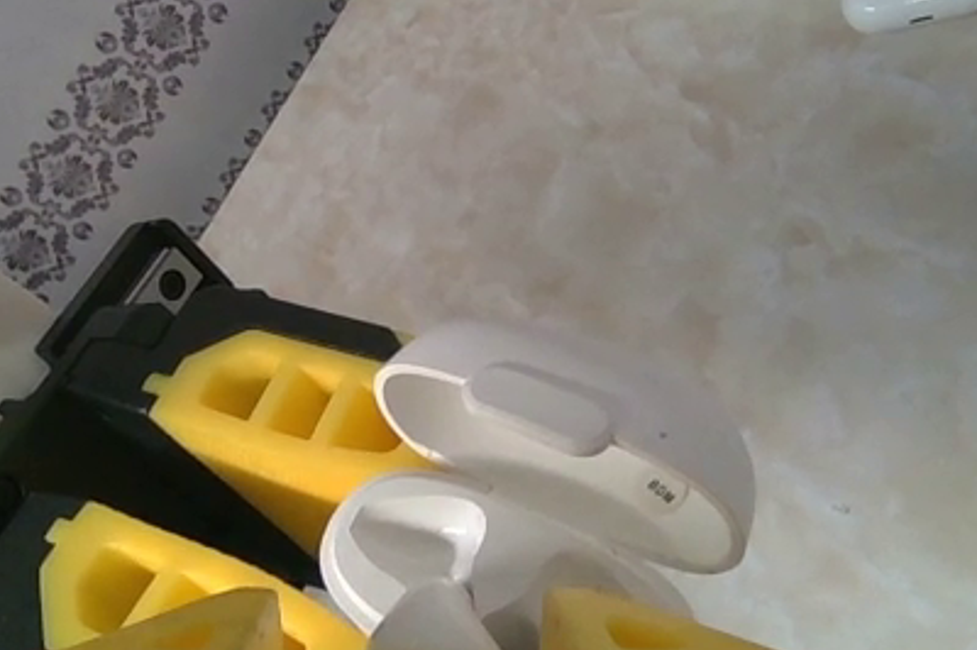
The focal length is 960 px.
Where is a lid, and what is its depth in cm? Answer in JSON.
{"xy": [609, 443], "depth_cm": 10.4}
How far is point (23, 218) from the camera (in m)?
0.643
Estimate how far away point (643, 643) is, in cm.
7.9
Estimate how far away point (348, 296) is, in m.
0.542
